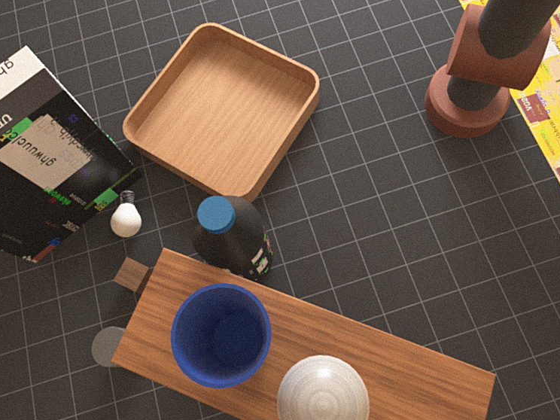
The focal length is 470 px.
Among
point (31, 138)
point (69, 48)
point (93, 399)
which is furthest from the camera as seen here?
point (69, 48)

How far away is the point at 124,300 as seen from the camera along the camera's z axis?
21.78 inches

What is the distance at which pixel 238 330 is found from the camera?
391mm

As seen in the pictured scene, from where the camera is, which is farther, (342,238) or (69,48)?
(69,48)

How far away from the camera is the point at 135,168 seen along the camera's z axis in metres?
0.576

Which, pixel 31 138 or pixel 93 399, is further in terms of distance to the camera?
pixel 93 399

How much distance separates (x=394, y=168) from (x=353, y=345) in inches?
10.49

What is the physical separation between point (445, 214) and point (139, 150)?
0.387 meters

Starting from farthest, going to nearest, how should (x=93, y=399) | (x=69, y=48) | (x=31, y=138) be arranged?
1. (x=69, y=48)
2. (x=93, y=399)
3. (x=31, y=138)

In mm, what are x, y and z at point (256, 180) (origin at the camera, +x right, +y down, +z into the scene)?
(-28, -35, 551)

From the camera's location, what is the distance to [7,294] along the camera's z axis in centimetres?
56.5

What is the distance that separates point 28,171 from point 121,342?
19.3 cm

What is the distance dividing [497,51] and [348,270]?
0.275 meters

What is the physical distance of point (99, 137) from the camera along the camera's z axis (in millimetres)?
489

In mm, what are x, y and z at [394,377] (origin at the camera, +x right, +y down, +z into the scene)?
(92, 133, 375)

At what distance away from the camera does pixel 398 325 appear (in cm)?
52.3

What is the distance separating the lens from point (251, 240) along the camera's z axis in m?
0.430

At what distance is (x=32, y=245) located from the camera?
54.5 cm

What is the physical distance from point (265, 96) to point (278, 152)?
0.099 metres

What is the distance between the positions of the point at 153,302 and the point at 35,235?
216 mm

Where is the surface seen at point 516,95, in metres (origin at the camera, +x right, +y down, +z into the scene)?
(0.674, -0.325, 1.337)

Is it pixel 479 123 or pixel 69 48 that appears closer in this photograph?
pixel 479 123

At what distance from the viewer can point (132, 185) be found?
0.598m
